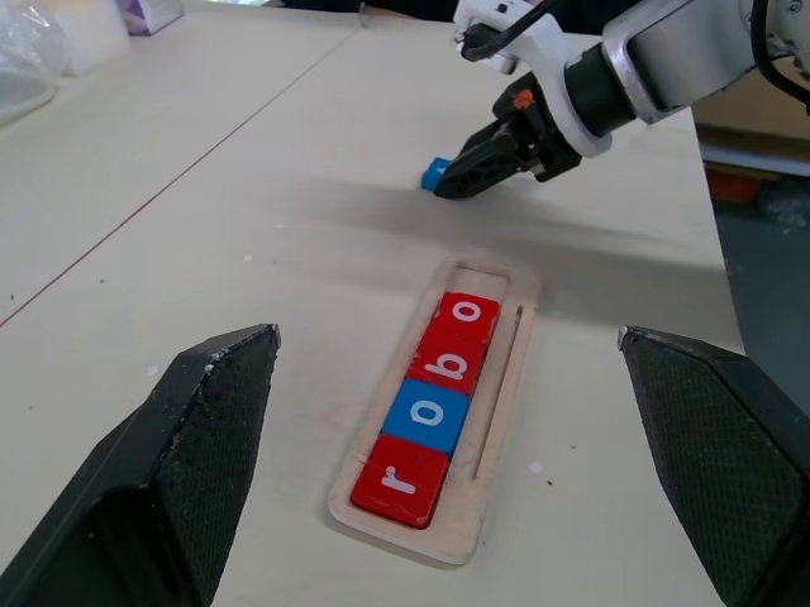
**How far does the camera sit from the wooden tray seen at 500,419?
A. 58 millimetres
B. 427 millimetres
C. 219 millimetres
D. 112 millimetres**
C

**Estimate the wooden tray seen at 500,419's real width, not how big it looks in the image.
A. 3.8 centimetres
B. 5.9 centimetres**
B

